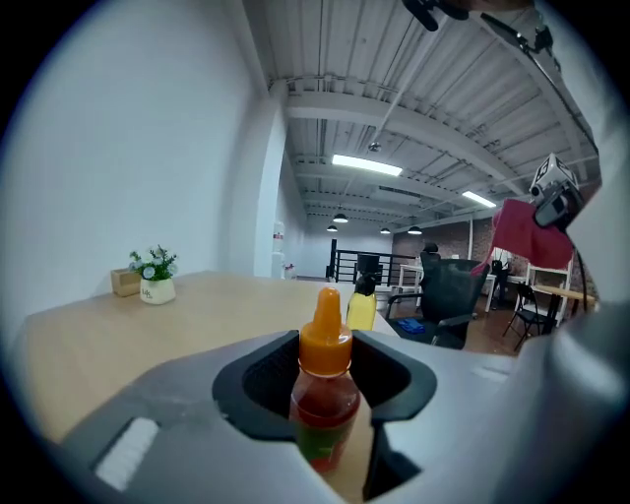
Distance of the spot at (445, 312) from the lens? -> The camera is 871mm from the spot at (445, 312).
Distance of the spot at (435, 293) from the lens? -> The camera is 1008mm from the spot at (435, 293).
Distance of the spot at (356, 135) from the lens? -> The camera is 2120mm from the spot at (356, 135).
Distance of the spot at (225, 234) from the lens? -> The camera is 1122mm from the spot at (225, 234).
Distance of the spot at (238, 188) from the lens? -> The camera is 1161mm from the spot at (238, 188).
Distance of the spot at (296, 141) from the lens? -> The camera is 2431mm from the spot at (296, 141).
